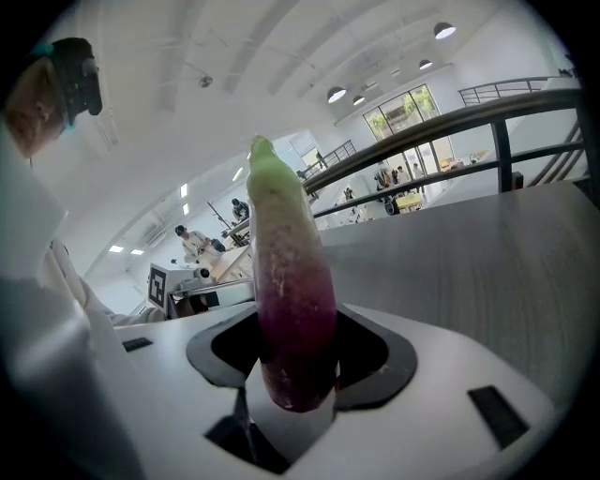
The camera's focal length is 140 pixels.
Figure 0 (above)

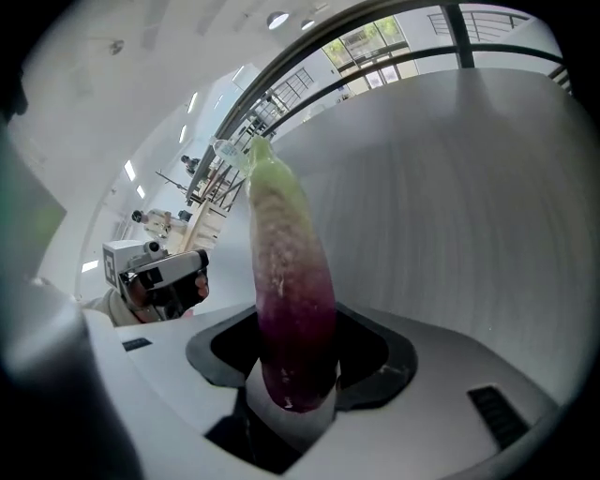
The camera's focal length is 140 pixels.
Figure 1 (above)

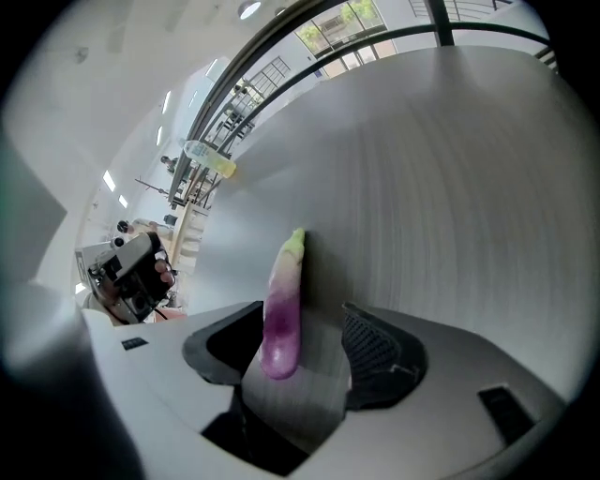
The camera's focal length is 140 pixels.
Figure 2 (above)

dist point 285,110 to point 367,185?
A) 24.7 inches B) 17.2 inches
B
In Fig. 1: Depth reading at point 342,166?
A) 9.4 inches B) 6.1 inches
A
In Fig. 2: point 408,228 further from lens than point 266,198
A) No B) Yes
A
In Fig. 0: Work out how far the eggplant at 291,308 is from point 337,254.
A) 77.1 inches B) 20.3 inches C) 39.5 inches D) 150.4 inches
B
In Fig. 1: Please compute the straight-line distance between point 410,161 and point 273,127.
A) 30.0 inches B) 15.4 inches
A
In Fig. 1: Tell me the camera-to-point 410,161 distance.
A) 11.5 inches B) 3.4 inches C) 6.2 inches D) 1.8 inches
C
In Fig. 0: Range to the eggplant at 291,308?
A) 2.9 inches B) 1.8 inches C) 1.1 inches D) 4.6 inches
A
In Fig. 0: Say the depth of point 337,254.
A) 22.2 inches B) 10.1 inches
A
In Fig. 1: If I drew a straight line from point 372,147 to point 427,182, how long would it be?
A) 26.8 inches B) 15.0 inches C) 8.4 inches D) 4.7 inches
D
